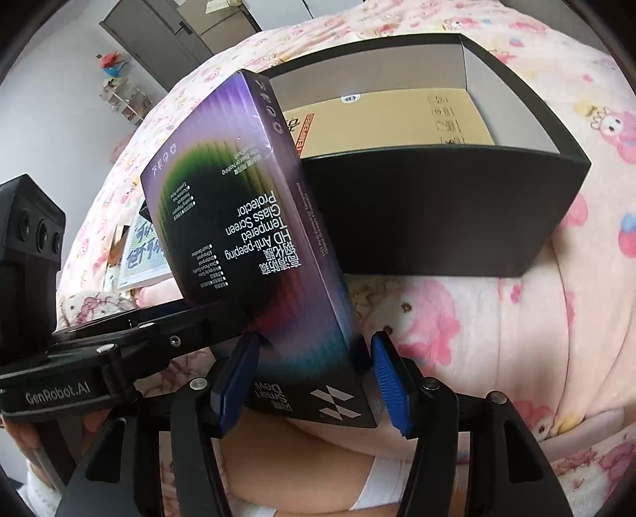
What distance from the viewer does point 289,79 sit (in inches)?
9.13

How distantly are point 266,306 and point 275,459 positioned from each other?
4.73 inches

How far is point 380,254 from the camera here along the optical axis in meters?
0.136

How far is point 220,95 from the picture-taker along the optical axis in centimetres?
7.2

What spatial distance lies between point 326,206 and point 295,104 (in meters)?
0.250

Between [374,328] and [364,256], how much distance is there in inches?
1.69

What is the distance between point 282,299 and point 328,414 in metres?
0.070

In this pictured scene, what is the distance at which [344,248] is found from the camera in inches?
5.44

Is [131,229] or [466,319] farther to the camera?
[131,229]

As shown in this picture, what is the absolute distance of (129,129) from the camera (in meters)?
1.526

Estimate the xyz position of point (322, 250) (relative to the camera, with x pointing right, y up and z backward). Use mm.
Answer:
(3, 8, -89)

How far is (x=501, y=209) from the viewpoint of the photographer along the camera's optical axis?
0.080 metres

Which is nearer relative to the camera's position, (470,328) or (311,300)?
(311,300)

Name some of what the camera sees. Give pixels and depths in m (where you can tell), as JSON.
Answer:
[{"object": "pink cartoon blanket", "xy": [557, 338]}, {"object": "screen-protector box", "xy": [254, 247], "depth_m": 0.092}, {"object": "open black container", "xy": [456, 207], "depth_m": 0.089}]

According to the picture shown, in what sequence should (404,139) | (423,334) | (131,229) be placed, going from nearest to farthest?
1. (423,334)
2. (404,139)
3. (131,229)

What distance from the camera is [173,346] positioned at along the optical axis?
0.075 m

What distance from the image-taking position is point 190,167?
0.089 meters

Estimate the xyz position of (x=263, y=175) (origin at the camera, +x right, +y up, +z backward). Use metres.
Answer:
(-0.018, 0.033, -0.078)
